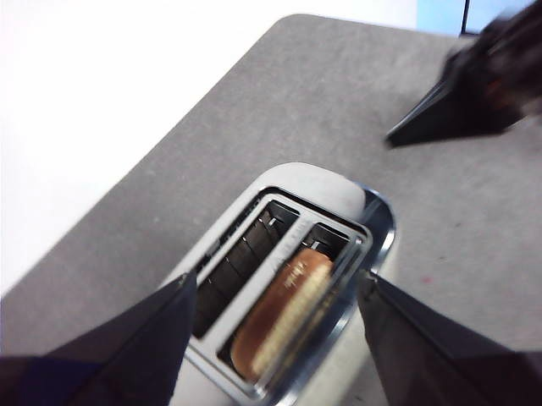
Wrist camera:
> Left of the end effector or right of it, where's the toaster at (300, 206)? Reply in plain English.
To center on the toaster at (300, 206), the arm must translate right.
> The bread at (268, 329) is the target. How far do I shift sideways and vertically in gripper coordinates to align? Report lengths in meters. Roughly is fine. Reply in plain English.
To center the bread at (268, 329) on the tool axis, the gripper moves 0.01m to the left and 0.12m down.
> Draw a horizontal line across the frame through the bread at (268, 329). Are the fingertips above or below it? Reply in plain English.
The fingertips appear above the bread at (268, 329) in the frame.
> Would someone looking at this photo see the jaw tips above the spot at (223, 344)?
Yes.
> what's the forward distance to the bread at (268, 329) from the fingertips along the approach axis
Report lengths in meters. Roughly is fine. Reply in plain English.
The axial distance from the jaws to the bread at (268, 329) is 0.12m.
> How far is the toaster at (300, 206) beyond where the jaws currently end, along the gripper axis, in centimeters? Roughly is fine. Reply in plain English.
Ignoring sideways offset, the toaster at (300, 206) is ahead of the fingertips along the approach axis by 22cm.
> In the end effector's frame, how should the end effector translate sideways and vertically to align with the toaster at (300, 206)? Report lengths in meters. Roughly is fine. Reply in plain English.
The sideways and vertical offset from the gripper's axis to the toaster at (300, 206) is 0.02m to the right and 0.06m down.
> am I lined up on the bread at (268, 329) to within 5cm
no
